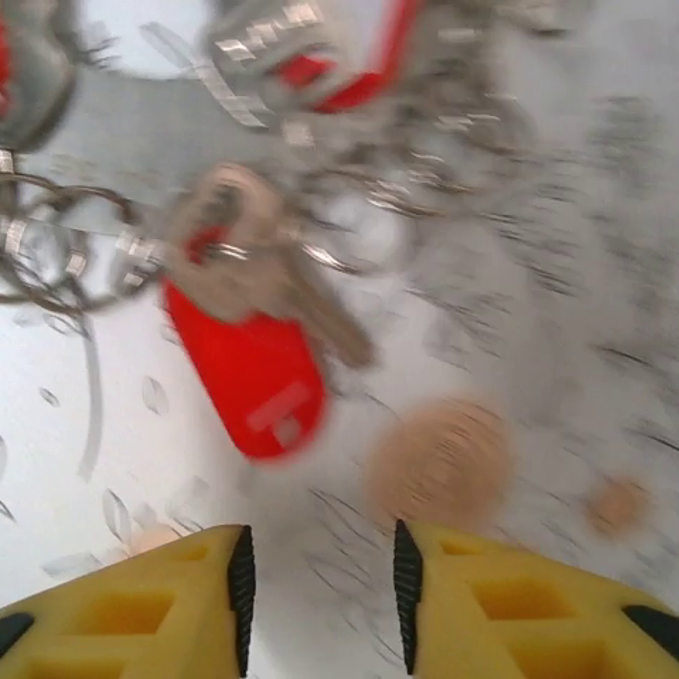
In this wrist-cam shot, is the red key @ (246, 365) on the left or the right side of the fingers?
Left for the red key @ (246, 365).
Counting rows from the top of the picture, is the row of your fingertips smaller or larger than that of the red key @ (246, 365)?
The row number is larger for the fingertips.
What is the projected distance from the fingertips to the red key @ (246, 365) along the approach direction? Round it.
It's 3 cm.
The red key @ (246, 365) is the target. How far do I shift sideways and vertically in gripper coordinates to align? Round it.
You'd move 2 cm left and 2 cm up.
